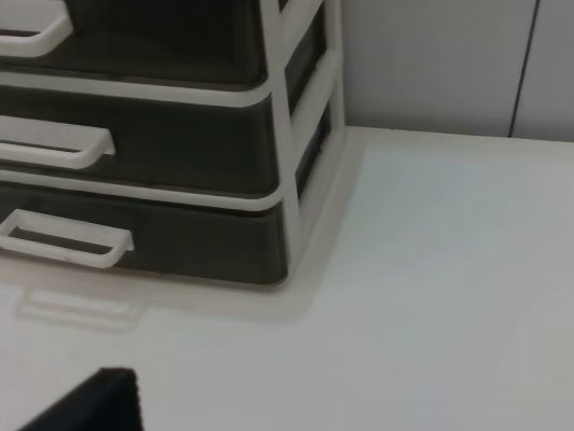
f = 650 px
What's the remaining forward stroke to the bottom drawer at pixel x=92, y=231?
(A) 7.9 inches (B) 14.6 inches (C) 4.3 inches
B
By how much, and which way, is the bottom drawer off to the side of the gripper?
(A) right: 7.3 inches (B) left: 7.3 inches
B
